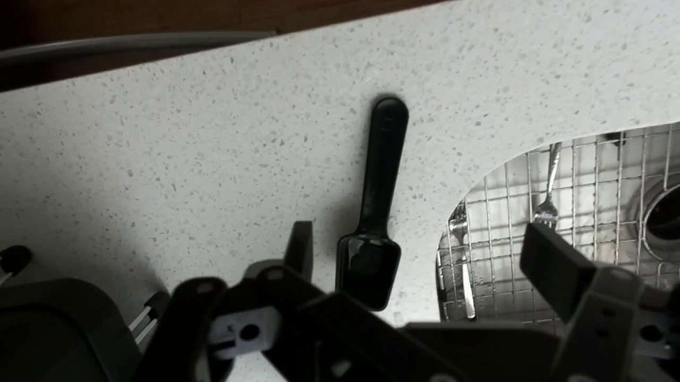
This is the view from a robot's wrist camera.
How far from the camera would you say the slim black spoon near (376,212) is? I need it in mm. A rough figure will do. Tell me briefly.

266 mm, roughly.

Distance of pixel (133,79) from the lens? I need it in mm. A rough figure will do. Tell me briefly.

I'd estimate 265 mm.

How far does pixel (181,266) lie from the point of view of this shot? I need it in mm. A rough figure will do. Tell me briefly.

Maybe 313 mm.

Which has more distance from the camera: pixel (461,277) or pixel (407,131)? Tell me briefly.

Pixel (461,277) is further away.

From this vantage point, how far off is pixel (453,76)? I need it in mm. A rough figure will do. Tell me briefly.

Around 250 mm.

Can you tell if pixel (249,318) is more than 200 mm away from the camera? (yes/no)

No.

camera to pixel (419,48) distance pls
I need it in mm. A rough figure will do. Tell me briefly.

246 mm from the camera.

